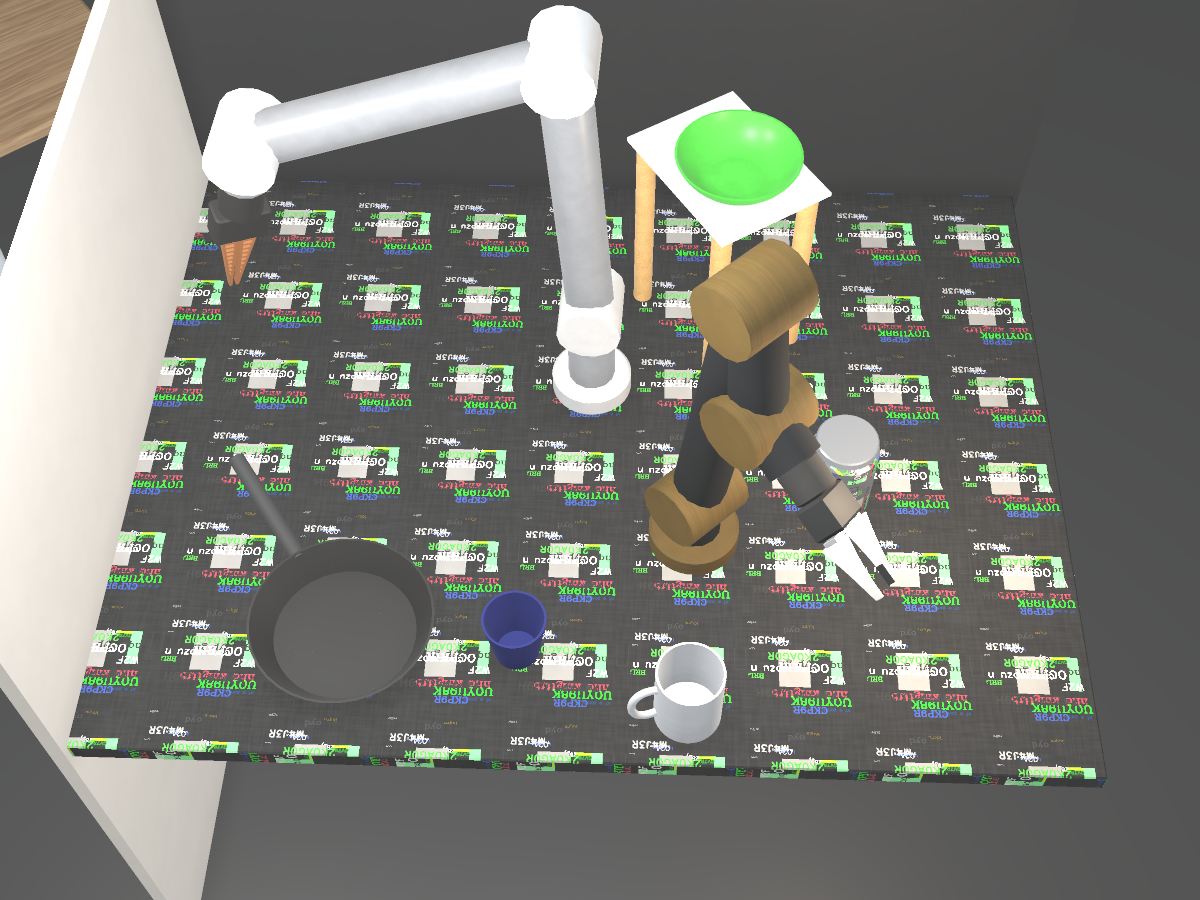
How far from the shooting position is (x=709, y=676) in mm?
1931

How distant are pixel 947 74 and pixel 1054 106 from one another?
1500 mm

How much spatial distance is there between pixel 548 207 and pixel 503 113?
0.173 m

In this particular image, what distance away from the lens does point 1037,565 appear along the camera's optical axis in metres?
2.067

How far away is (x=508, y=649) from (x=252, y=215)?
63.0 centimetres

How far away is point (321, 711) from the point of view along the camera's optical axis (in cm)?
194.9

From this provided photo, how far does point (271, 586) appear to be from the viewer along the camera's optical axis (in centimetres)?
201.4

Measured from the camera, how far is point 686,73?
227.5 cm

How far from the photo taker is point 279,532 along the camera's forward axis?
204.3 centimetres

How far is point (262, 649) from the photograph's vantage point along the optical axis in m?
1.971

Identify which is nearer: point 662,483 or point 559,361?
point 662,483

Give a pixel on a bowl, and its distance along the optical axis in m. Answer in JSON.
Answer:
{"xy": [739, 156], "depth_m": 2.064}

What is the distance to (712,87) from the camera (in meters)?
2.295

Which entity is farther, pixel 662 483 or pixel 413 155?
pixel 413 155

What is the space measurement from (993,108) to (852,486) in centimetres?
67.7

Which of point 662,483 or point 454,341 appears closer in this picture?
point 662,483

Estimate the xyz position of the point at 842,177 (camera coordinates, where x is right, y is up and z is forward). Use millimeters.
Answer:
(383, 431, 2438)

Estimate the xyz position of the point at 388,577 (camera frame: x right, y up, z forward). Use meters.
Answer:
(-0.281, -0.170, 2.051)

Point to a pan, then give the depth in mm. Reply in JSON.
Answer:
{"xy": [334, 612], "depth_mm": 2026}
